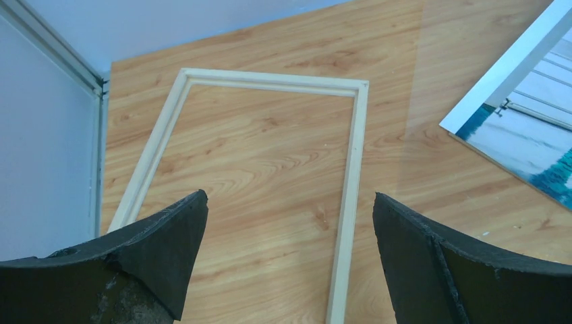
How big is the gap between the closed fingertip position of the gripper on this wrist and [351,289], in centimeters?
26.1

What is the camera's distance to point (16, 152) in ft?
1.272

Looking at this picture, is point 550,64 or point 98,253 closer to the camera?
point 98,253

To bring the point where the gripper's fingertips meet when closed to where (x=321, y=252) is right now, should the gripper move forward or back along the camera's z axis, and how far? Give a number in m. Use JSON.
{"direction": "forward", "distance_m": 0.232}

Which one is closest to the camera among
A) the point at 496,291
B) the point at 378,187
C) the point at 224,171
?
the point at 496,291

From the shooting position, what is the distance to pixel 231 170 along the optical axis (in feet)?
1.475

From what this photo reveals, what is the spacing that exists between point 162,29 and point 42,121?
261 mm

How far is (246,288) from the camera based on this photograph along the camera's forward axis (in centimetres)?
37.3

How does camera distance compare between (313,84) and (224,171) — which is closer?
(224,171)

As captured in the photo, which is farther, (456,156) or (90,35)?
(90,35)

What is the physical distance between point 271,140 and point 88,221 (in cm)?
32.7

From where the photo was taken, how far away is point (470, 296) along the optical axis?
2.73 inches

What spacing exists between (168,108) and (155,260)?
468mm

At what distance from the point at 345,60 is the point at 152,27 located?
1.199 ft

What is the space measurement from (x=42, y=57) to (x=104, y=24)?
0.114m

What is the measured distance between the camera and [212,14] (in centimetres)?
55.3

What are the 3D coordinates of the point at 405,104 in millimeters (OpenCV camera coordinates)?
(182, -96, 467)

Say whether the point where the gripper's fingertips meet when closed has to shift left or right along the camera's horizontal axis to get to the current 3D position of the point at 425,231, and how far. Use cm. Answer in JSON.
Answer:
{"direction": "right", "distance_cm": 4.5}

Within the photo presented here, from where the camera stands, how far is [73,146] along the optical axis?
1.621 ft

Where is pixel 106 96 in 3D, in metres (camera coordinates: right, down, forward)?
(-0.363, -0.134, 0.568)

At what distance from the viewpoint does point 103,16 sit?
1.663 feet

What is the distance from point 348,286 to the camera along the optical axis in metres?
0.360

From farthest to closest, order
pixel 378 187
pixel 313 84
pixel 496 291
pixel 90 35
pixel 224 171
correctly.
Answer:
pixel 90 35 > pixel 313 84 > pixel 224 171 > pixel 378 187 > pixel 496 291

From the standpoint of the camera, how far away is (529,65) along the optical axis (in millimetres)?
435

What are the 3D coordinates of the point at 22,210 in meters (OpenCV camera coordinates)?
(-0.347, 0.058, 0.372)

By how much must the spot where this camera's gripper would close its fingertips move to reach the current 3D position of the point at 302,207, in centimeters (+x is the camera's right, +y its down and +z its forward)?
(1.7, 4.3, 26.2)

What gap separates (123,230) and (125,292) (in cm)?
2.3
